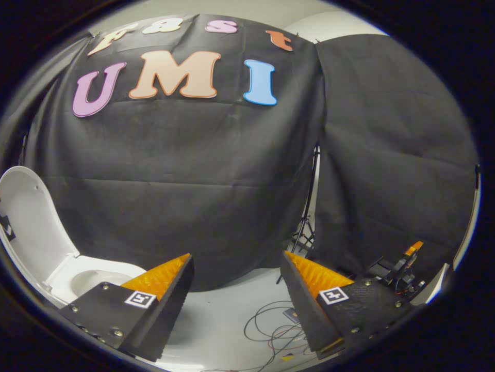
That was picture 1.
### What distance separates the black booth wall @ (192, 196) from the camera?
Approx. 65.3 centimetres

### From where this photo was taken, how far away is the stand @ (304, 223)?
Approx. 97.4 centimetres

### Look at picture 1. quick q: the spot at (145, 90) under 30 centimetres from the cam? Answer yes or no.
No

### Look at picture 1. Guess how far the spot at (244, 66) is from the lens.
Approx. 61.8 centimetres

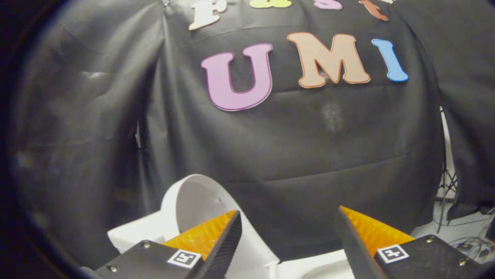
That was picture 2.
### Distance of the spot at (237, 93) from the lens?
Approx. 72.3 centimetres

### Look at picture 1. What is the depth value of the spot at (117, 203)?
Approx. 54.6 centimetres

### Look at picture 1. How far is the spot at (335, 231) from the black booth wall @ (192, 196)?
Approx. 74.6 centimetres

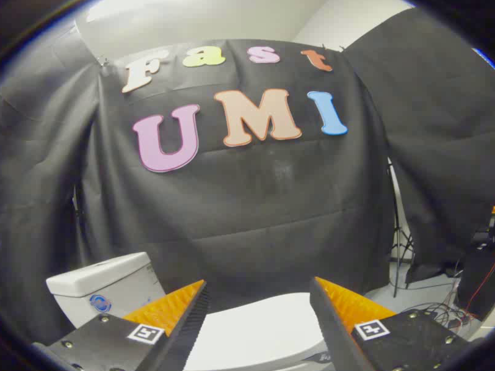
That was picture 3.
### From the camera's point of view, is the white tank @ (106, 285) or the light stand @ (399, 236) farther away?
The light stand

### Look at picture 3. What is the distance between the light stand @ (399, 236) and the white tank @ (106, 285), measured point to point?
Approx. 138.5 centimetres

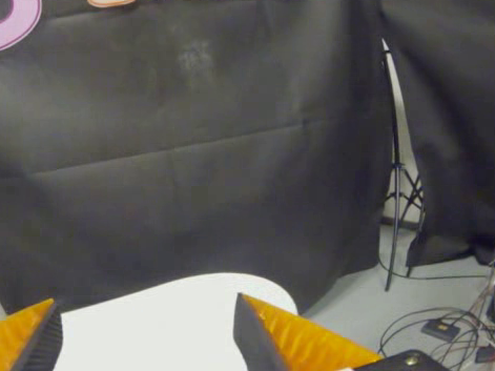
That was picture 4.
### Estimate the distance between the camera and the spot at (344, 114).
Approx. 96.0 centimetres

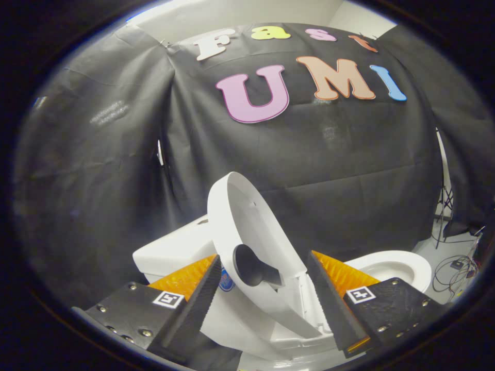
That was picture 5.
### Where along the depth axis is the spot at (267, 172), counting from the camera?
Approx. 66.5 centimetres

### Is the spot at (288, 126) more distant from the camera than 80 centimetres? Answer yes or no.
No

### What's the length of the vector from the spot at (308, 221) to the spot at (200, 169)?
Approx. 51.8 centimetres

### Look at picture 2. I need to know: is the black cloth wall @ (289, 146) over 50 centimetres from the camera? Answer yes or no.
Yes

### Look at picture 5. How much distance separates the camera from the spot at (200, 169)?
Approx. 68.3 centimetres

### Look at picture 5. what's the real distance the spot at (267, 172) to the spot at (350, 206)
Approx. 39.3 centimetres

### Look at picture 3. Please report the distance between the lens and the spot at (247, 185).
Approx. 81.4 centimetres

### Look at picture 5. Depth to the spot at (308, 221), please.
Approx. 66.0 centimetres

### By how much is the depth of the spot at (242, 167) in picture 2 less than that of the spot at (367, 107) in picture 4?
31.9 centimetres

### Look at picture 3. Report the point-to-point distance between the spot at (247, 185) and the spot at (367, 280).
Approx. 88.4 centimetres

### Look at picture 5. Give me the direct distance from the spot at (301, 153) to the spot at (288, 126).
Approx. 13.7 centimetres

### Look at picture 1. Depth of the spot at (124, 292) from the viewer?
Approx. 5.8 centimetres

